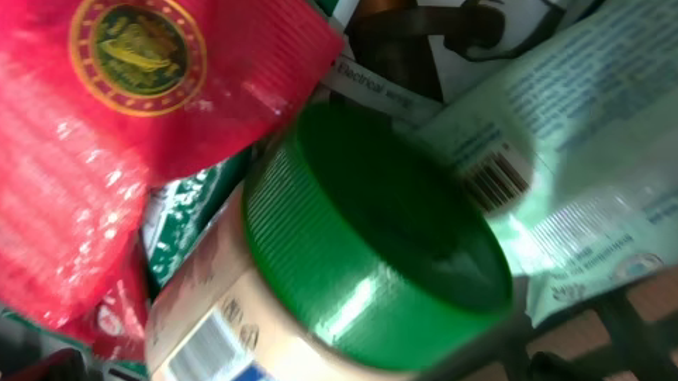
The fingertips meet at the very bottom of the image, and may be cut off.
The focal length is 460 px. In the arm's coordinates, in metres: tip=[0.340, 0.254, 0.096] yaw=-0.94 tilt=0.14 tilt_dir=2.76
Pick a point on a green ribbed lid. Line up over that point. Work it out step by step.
Green ribbed lid: pixel (379, 257)
Going straight down, the gripper lands at: (296, 369)
Offset right in the picture ≈ 0.015 m
Offset up in the picture ≈ 0.029 m
Picture right, in the arm's axes = (cos(yaw), sin(yaw)) = (cos(-0.94), sin(-0.94)) = (0.590, -0.808)
Picture up, in the arm's axes = (-sin(yaw), cos(yaw)) = (0.808, 0.590)
Move = offset right × picture right + offset up × picture up = 0.015 × (0.590, -0.808) + 0.029 × (0.808, 0.590) = (0.032, 0.005) m
New position = tip + move = (0.340, 0.254) + (0.032, 0.005) = (0.372, 0.259) m
Length of the move = √(0.032² + 0.005²) = 0.032 m
Lined up before the move (within 0.02 m)? 0.032 ≥ 0.02, so no
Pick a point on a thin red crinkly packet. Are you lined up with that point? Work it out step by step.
Thin red crinkly packet: pixel (145, 61)
Going straight down, the gripper lands at: (296, 369)
Offset right in the picture ≈ -0.039 m
Offset up in the picture ≈ 0.055 m
Picture right, in the arm's axes = (cos(yaw), sin(yaw)) = (cos(-0.94), sin(-0.94)) = (0.590, -0.808)
Picture up, in the arm's axes = (-sin(yaw), cos(yaw)) = (0.808, 0.590)
Move = offset right × picture right + offset up × picture up = -0.039 × (0.590, -0.808) + 0.055 × (0.808, 0.590) = (0.021, 0.064) m
New position = tip + move = (0.340, 0.254) + (0.021, 0.064) = (0.361, 0.318) m
Length of the move = √(0.021² + 0.064²) = 0.067 m
Lined up (within 0.02 m)? 0.067 ≥ 0.02, so no
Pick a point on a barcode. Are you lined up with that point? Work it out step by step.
Barcode: pixel (210, 354)
Going straight down, the gripper lands at: (296, 369)
Offset right in the picture ≈ -0.021 m
Offset up in the picture ≈ -0.005 m (as if seen from straight overhead; perspective puts the point's pixel above the landing spot)
Picture right, in the arm's axes = (cos(yaw), sin(yaw)) = (cos(-0.94), sin(-0.94)) = (0.590, -0.808)
Picture up, in the arm's axes = (-sin(yaw), cos(yaw)) = (0.808, 0.590)
Move = offset right × picture right + offset up × picture up = -0.021 × (0.590, -0.808) + (-0.005) × (0.808, 0.590) = (-0.016, 0.014) m
New position = tip + move = (0.340, 0.254) + (-0.016, 0.014) = (0.324, 0.268) m
Length of the move = √((-0.016)² + 0.014²) = 0.021 m
Lined up (within 0.02 m)? 0.021 ≥ 0.02, so no
